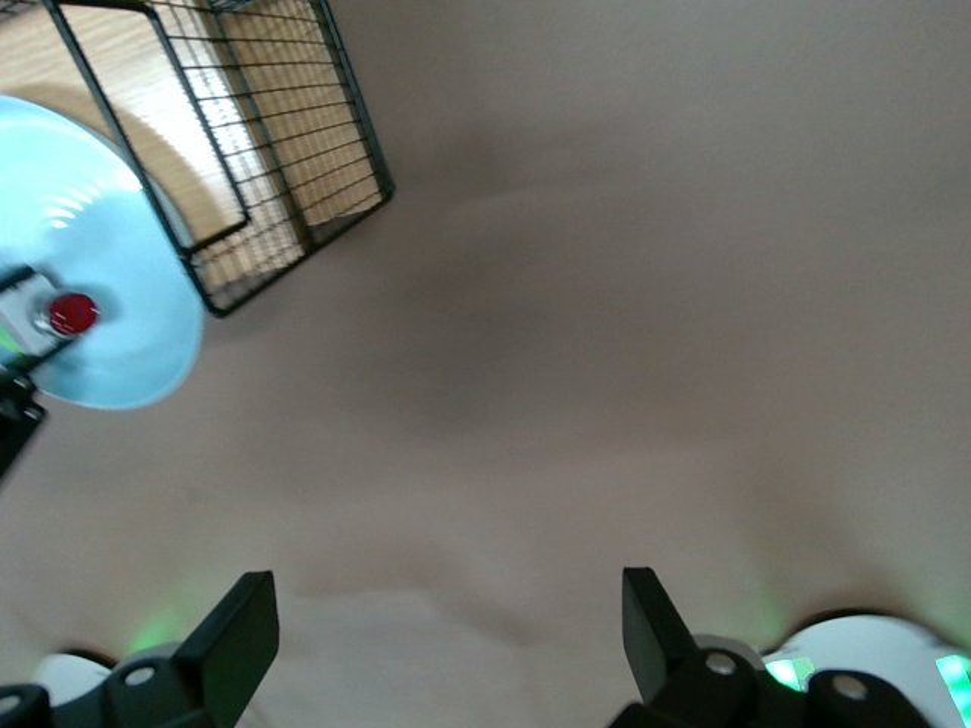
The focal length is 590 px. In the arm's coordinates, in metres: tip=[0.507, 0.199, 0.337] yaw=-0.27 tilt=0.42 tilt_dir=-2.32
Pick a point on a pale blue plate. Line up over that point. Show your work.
Pale blue plate: pixel (79, 220)
Where the gripper would land: (558, 243)
Gap right in the image: about -0.286 m
Gap up in the image: about 0.042 m
Image right, in the arm's axes = (cos(yaw), sin(yaw)) = (cos(-0.27), sin(-0.27)) = (0.964, -0.267)
Image up, in the arm's axes = (-sin(yaw), cos(yaw)) = (0.267, 0.964)
Move = gap right * image right + gap up * image up = -0.286 * (0.964, -0.267) + 0.042 * (0.267, 0.964) = (-0.264, 0.117) m
Target = tip + move = (0.507, 0.199) + (-0.264, 0.117) = (0.243, 0.316) m
Length of the move = sqrt((-0.264)^2 + 0.117^2) = 0.289 m
Already lined up (within 0.02 m)? 0.289 >= 0.02, so no
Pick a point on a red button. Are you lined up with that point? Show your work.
Red button: pixel (72, 311)
Where the gripper would land: (558, 243)
Gap right in the image: about -0.324 m
Gap up in the image: about -0.023 m
Image right, in the arm's axes = (cos(yaw), sin(yaw)) = (cos(-0.27), sin(-0.27)) = (0.964, -0.267)
Image up, in the arm's axes = (-sin(yaw), cos(yaw)) = (0.267, 0.964)
Move = gap right * image right + gap up * image up = -0.324 * (0.964, -0.267) + (-0.023) * (0.267, 0.964) = (-0.318, 0.064) m
Target = tip + move = (0.507, 0.199) + (-0.318, 0.064) = (0.189, 0.263) m
Length of the move = sqrt((-0.318)^2 + 0.064^2) = 0.324 m
Lined up (within 0.02 m)? 0.324 >= 0.02, so no
